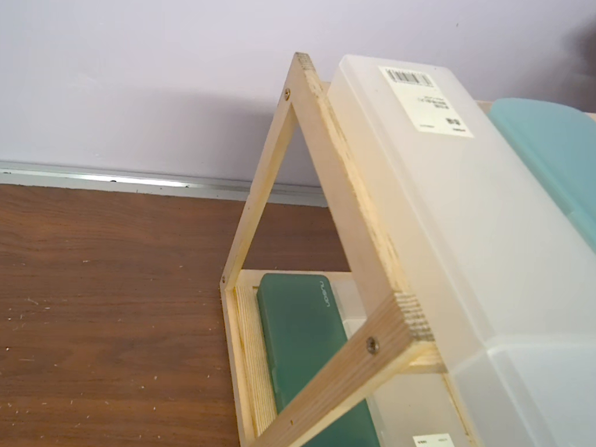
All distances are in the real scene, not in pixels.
What is the Euclidean distance between point (361, 106) and point (575, 146)?
Answer: 0.143 m
If I'm looking through this camera, how far away is point (575, 146)?
Answer: 0.281 m
From the camera's point of view, is point (361, 106) or point (410, 308) farther away?
Answer: Point (361, 106)
Has point (593, 398) got more than 0.07 m of space between it and the camera? Write 1 for yes and 0 for no.
Answer: 1
I'd like the distance from the camera to point (112, 363).
Answer: 0.314 m
Relative to the camera, is point (128, 174) farther off than point (550, 193)? Write 1 for yes and 0 for no.
Answer: 1
Say how far point (112, 363) is from point (550, 193).
Answer: 0.325 m
